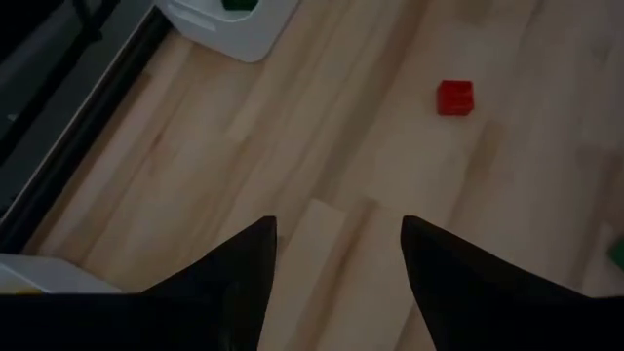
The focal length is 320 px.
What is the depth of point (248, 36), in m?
0.32
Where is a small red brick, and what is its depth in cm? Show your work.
Position in the image: (455, 97)
Edges: (455, 80), (455, 116)
Size in the image = 116 - 80 = 36 px
Actual size ≈ 3.8 cm
Distance = focal length × actual size / size in the image = 320 × 3.8 / 36 = 33.8 cm
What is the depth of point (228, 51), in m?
0.36
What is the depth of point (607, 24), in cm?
36.5
